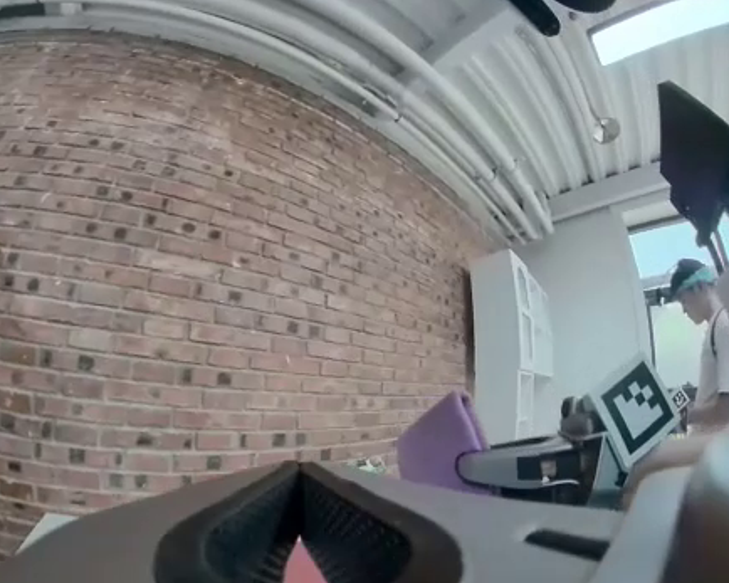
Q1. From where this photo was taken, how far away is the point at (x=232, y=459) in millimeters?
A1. 516 millimeters

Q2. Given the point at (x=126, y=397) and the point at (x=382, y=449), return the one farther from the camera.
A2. the point at (x=382, y=449)

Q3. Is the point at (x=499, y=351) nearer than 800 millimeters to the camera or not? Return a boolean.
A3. false

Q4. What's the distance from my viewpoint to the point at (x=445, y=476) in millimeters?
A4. 212 millimeters

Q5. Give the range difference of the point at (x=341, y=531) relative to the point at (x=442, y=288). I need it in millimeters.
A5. -1367 millimeters

